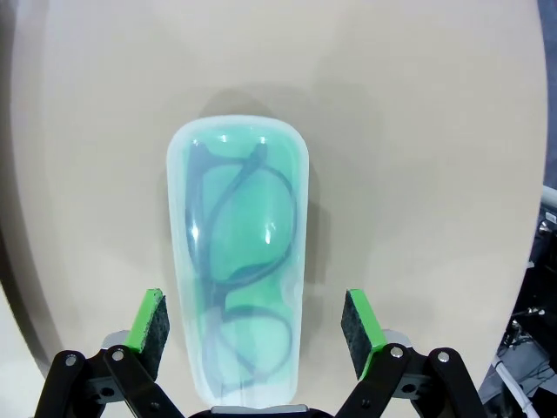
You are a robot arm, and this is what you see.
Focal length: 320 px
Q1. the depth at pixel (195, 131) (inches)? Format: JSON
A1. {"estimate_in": 5.1}

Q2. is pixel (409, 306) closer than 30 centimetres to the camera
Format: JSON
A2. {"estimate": true}

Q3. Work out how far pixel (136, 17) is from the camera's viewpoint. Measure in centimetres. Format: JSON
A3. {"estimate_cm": 13.0}

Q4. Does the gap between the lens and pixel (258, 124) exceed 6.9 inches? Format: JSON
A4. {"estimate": false}

